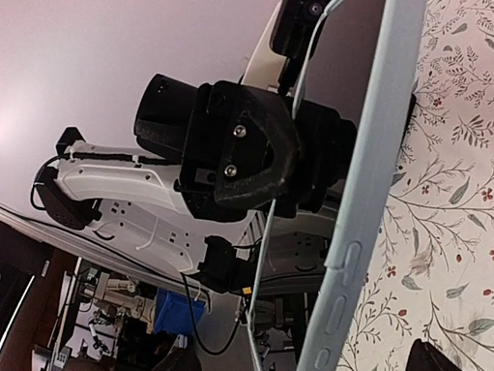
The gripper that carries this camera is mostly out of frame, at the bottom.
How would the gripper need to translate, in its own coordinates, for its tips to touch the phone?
Right: 17 mm / up: 82 mm / forward: 31 mm.

